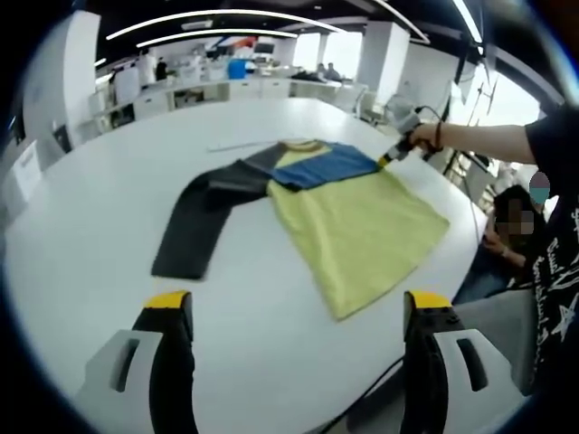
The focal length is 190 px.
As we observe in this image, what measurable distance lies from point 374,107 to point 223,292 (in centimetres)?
424.3

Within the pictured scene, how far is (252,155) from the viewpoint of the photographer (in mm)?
434

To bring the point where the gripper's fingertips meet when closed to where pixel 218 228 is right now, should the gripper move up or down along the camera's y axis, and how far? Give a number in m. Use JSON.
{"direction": "up", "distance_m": 0.028}

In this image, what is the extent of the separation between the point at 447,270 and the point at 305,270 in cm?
26.9

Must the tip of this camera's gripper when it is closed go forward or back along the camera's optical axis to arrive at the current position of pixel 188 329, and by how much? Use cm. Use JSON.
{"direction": "back", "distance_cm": 4.8}

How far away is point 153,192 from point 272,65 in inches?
235.37

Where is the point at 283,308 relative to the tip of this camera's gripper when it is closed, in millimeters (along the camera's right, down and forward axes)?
(-12, 60, 78)

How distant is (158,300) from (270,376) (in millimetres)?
141

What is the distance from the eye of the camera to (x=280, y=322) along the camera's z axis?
7.48 inches

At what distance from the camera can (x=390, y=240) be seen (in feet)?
0.98

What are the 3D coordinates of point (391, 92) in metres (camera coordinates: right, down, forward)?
(2.153, -2.742, 3.353)

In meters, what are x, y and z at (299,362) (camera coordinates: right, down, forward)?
(0.003, 0.157, 0.158)

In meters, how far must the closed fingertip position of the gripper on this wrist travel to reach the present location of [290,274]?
0.12

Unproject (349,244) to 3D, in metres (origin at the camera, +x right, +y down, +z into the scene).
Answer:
(0.081, 0.048, 0.283)

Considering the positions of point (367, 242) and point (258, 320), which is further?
point (367, 242)

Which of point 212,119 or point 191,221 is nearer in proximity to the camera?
point 191,221

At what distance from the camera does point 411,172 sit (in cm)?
52.1

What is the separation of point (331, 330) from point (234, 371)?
0.386 feet

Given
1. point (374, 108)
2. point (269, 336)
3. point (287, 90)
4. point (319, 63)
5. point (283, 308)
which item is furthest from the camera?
point (319, 63)

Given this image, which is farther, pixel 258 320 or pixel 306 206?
pixel 306 206

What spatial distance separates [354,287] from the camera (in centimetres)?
23.2

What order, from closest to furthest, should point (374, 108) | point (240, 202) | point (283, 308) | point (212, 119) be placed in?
point (283, 308)
point (240, 202)
point (212, 119)
point (374, 108)

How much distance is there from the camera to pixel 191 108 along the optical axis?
2.461 ft

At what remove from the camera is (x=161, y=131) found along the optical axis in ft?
1.73

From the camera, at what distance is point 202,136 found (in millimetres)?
504

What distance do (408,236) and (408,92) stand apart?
5012mm

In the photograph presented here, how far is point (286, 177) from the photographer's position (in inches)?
14.90
